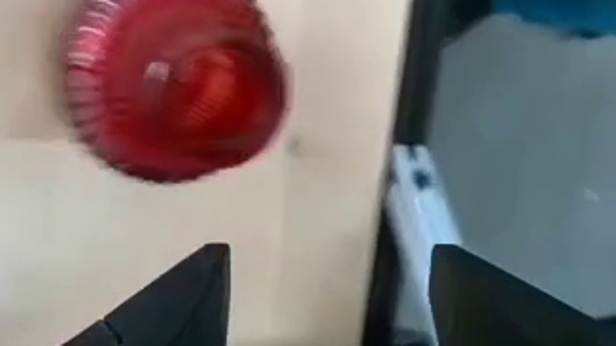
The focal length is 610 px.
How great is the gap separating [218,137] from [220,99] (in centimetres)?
1.0

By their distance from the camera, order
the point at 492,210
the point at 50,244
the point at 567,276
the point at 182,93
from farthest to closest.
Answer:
the point at 567,276, the point at 492,210, the point at 50,244, the point at 182,93

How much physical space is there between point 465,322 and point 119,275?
0.647 feet

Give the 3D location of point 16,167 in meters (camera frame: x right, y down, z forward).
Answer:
(-0.112, -0.002, 0.229)

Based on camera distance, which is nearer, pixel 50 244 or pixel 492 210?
pixel 50 244

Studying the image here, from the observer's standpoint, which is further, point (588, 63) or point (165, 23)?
point (588, 63)

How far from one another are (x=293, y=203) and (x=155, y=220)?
64mm

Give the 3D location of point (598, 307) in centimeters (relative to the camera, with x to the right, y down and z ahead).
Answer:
(80.8, 37.5, 174.0)

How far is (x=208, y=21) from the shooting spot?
0.444 ft

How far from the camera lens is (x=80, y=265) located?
0.250 m

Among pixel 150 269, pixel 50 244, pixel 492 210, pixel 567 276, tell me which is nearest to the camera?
pixel 50 244

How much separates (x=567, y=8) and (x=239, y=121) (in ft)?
3.437

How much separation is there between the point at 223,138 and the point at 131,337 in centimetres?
7.1

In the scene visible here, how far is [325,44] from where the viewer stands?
0.272 m

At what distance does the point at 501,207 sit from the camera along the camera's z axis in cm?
148.1

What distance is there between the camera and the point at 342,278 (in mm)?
309

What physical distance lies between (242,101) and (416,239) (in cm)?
17.8

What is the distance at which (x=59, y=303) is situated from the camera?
250 millimetres

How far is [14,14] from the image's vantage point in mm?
215

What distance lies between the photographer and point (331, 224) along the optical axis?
0.297m

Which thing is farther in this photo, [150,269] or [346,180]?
[346,180]

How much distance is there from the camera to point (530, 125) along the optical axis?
57.34 inches

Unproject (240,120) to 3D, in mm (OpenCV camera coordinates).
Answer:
(-15, -12, 134)
